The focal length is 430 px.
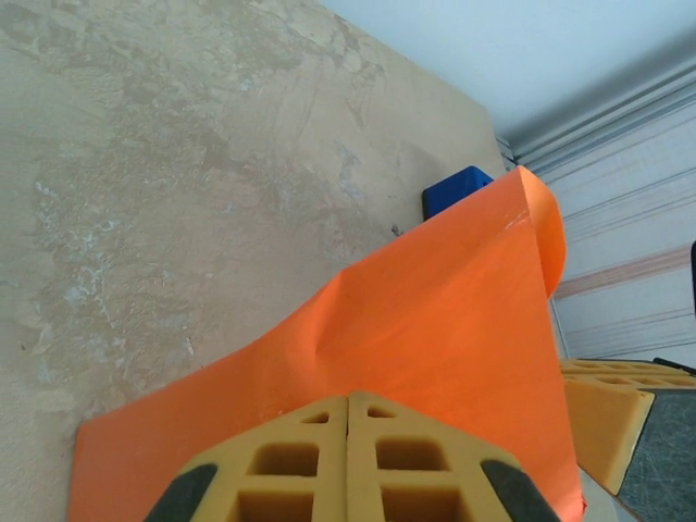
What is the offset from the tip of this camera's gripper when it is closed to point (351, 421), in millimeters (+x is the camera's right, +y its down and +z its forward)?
(1, -4, -17)

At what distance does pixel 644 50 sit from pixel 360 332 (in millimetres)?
795

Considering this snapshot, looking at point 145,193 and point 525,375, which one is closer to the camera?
point 525,375

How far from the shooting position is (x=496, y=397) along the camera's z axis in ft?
0.33

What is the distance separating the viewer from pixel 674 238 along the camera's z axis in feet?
2.03

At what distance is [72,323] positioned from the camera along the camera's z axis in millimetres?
206

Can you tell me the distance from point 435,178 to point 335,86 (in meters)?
0.16

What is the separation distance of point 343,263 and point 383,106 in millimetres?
225

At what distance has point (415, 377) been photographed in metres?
0.09

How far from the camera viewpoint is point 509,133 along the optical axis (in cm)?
81.6

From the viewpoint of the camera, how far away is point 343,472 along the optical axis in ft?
0.20

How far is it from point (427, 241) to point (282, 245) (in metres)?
0.22

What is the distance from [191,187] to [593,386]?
9.64 inches

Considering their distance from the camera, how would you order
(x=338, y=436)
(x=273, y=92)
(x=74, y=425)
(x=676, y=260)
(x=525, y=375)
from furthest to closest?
(x=676, y=260) → (x=273, y=92) → (x=74, y=425) → (x=525, y=375) → (x=338, y=436)

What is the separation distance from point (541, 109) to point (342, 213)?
1.910 feet

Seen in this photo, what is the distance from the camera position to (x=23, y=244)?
20.3 centimetres

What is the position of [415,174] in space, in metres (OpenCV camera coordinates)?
(0.082, -0.094, 0.479)

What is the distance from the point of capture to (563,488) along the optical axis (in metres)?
0.10

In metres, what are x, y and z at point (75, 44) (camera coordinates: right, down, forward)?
(-0.162, -0.130, 0.254)

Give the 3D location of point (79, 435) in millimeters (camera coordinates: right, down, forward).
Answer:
(-117, 79, 186)

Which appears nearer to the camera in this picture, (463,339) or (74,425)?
(463,339)

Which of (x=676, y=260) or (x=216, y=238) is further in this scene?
(x=676, y=260)

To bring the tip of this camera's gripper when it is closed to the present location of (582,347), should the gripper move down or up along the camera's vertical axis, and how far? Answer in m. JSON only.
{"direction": "down", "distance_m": 0.111}

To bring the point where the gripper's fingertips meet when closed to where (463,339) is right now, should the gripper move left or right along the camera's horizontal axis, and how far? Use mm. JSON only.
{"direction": "right", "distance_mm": 26}

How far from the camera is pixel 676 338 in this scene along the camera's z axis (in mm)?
600

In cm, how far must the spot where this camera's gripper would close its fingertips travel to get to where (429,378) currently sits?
2.0

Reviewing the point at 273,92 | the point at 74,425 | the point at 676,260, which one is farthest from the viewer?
the point at 676,260
